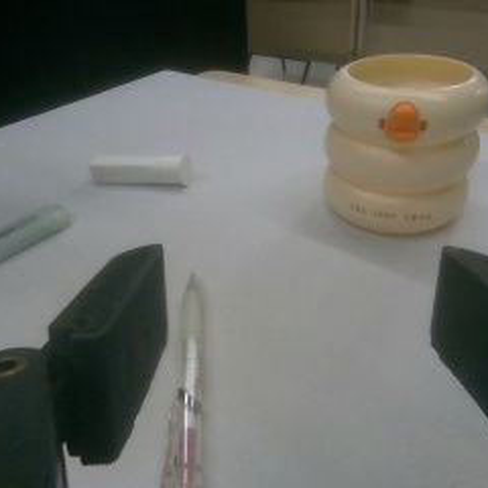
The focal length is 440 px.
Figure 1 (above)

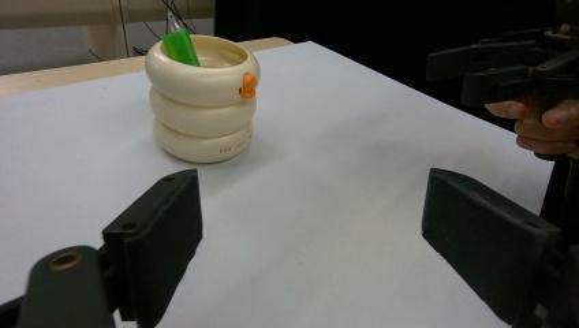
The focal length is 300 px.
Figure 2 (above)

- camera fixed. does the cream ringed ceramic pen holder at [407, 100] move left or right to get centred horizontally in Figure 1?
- left
